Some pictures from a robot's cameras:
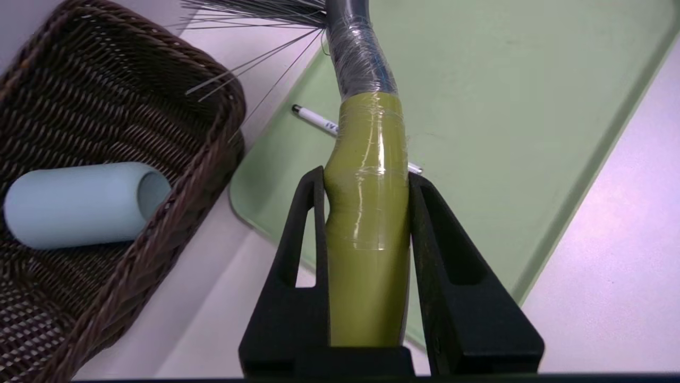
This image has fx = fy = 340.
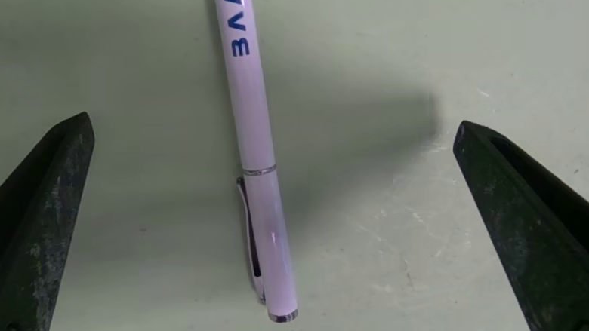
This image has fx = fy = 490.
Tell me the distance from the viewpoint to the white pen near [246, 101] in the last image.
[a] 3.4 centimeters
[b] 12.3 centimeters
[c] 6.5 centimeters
b
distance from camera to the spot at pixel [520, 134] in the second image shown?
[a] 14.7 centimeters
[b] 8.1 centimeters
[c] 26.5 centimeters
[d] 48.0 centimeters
a
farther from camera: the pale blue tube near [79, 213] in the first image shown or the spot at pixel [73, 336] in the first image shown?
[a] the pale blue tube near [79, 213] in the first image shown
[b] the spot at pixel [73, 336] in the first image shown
a
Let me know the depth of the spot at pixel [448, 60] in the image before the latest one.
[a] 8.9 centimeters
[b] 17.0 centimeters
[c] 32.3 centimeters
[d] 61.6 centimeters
c
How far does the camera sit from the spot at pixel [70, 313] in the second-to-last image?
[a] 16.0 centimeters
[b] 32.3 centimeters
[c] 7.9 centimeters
b
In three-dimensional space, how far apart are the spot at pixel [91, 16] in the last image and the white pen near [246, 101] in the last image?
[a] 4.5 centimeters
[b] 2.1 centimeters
a
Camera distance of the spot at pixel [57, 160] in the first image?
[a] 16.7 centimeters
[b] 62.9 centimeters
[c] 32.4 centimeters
c
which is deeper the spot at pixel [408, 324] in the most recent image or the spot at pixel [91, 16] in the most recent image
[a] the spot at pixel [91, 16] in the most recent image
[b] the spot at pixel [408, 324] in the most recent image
b
